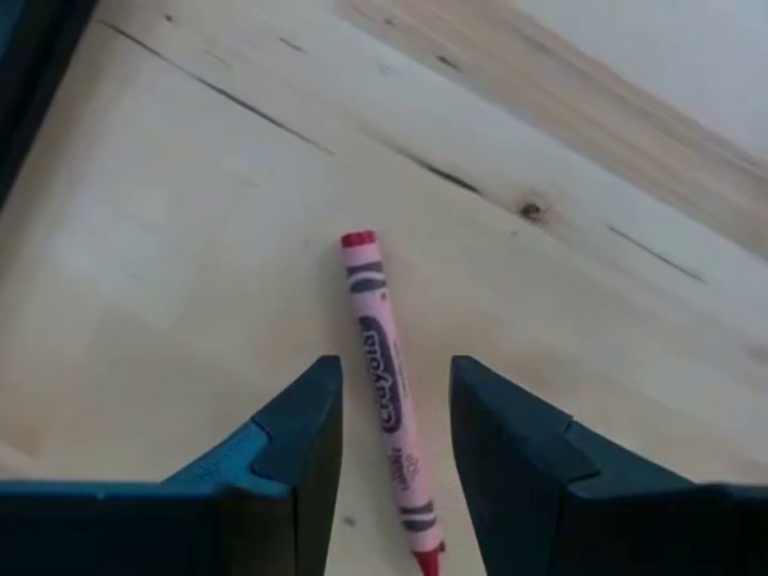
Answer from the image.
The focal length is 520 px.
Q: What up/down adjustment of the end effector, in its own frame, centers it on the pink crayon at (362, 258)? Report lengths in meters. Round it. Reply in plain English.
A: The up/down move of the end effector in its own frame that lines it up with the pink crayon at (362, 258) is 0.02m up.
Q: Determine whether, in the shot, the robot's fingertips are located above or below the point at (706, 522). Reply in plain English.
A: In the shot, the robot's fingertips are above the point at (706, 522).
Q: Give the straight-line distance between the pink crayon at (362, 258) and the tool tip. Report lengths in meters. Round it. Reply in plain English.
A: Measured at the fingertips, my distance to the pink crayon at (362, 258) is 0.03m.
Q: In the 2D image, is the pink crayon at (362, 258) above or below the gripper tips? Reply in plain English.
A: The pink crayon at (362, 258) appears above the gripper tips in the 2D image.
